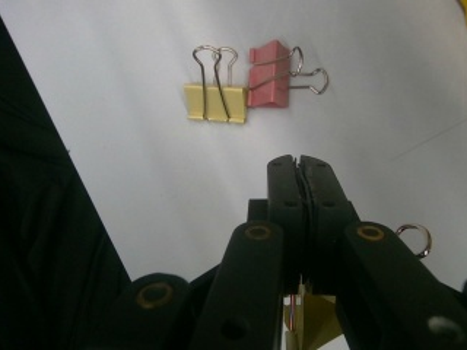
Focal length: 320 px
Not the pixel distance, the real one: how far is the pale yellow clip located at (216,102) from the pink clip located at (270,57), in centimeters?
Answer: 4.7 centimeters
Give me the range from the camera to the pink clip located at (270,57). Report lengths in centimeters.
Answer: 21.2 centimeters
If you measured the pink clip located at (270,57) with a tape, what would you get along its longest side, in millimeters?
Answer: 43 millimeters
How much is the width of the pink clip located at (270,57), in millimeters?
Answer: 29 millimeters
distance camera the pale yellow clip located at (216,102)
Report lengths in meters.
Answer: 0.219 meters
